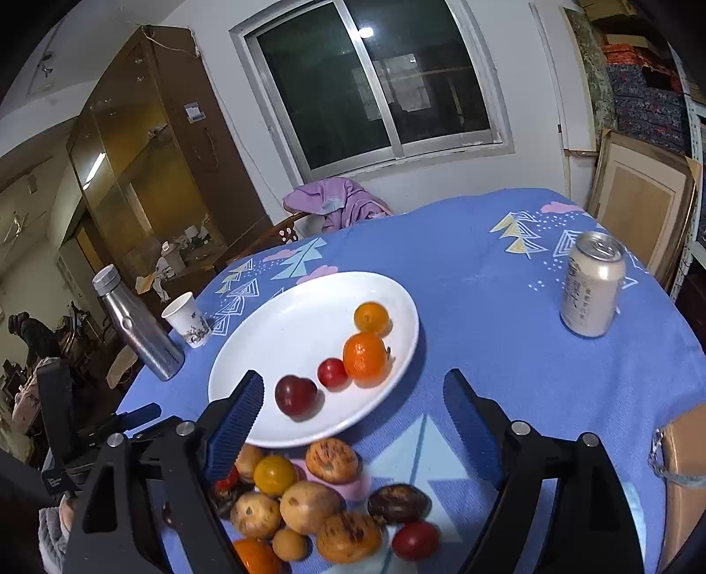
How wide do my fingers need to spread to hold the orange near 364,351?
Probably around 3.9 cm.
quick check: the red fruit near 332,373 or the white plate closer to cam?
The red fruit, it seems.
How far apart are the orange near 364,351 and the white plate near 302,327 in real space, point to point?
It comes to 15.4 cm.
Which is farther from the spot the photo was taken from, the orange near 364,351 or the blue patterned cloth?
The blue patterned cloth, it's more distant.
